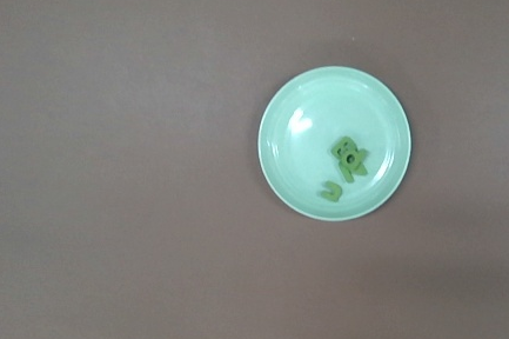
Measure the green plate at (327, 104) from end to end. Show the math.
Physical span ~ 20.0 cm
Opposite edges: (335, 67), (335, 220)
Span in the image = 220 - 67 = 153 px
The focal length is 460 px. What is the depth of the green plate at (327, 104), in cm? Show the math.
Depth = focal length * physical span / span in the image = 460 * 20.0 / 153 = 60.1 cm
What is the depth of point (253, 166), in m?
0.631
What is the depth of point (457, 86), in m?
0.606
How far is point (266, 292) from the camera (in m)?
0.656
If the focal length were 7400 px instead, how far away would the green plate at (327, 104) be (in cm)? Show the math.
Depth = focal length * physical span / span in the image = 7400 * 20.0 / 153 = 967.3 cm
